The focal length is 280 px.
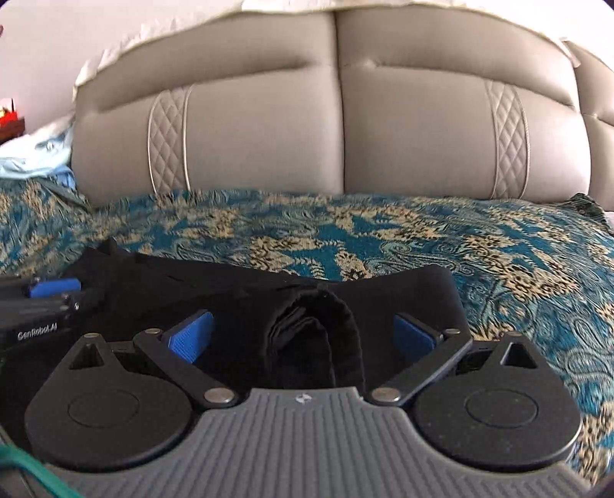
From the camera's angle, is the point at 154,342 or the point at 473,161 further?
the point at 473,161

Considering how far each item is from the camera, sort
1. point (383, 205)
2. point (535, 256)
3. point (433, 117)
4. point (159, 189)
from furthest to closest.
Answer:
1. point (159, 189)
2. point (433, 117)
3. point (383, 205)
4. point (535, 256)

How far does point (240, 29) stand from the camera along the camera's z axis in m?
0.45

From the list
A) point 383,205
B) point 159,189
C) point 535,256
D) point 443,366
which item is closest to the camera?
point 443,366

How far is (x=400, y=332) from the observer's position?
0.11 metres

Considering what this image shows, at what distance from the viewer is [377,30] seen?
1.454 ft

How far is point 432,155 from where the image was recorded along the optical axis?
462 millimetres

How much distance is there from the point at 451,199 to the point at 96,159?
0.75 meters

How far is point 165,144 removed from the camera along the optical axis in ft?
1.60

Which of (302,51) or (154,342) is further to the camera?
(302,51)

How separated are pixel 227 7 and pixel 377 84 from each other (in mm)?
362

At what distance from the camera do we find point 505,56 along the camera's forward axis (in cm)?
39.8

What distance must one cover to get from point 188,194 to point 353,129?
12.92 inches

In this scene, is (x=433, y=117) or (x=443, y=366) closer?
(x=443, y=366)

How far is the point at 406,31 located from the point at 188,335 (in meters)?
0.62

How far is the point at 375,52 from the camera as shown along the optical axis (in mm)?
460

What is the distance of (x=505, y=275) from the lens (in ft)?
0.74

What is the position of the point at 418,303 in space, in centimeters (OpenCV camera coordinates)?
(7.9, 4.1, 18.3)

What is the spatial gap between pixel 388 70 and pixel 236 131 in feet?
1.02

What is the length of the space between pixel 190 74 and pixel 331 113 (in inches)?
12.23

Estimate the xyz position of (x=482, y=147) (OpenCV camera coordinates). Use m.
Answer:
(0.334, -0.180, 0.437)

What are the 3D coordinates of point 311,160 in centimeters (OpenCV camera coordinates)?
(1.3, -14.8, 49.8)

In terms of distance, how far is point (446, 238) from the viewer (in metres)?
0.29
